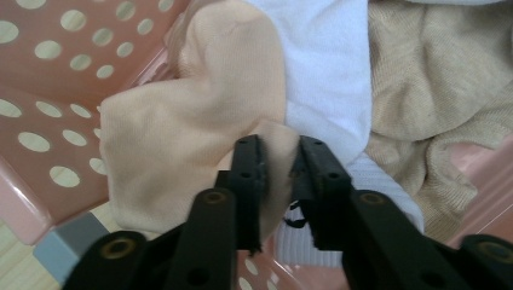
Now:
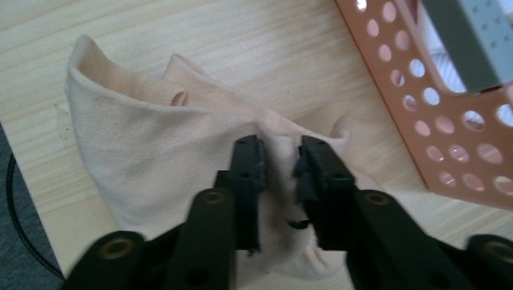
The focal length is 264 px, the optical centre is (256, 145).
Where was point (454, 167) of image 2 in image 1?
out of view
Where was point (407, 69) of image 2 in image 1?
[244, 276]
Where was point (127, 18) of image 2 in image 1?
[16, 254]
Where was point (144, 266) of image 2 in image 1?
on the gripper
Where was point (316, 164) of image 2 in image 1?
on the gripper
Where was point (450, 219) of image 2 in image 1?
out of view
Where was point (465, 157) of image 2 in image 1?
out of view
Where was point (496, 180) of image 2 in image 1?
out of view
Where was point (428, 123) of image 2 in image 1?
out of view
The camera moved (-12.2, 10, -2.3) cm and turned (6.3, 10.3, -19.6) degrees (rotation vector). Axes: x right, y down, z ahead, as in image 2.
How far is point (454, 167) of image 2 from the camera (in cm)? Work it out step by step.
Same point in image 1: out of view, so can't triangulate
Depth by eye ≈ 13.0 cm
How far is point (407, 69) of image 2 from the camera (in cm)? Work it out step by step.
Same point in image 1: (244, 276)
Lens distortion: small
With the camera's turn undone = (244, 276) rotated by (-6.3, -10.3, 19.6) degrees = (140, 299)
Disparity in x = 140 − 407 = -267 px
Pixels from centre = 140 − 256 = -116 px
Depth = (focal length × move right − pixels from centre × move ahead) / disparity = (264 × (-12.2) − (-116) × (-2.3)) / (-267) = (-3220.8 − 266.8) / (-267) = -3487.6 / (-267) = 13.1 cm
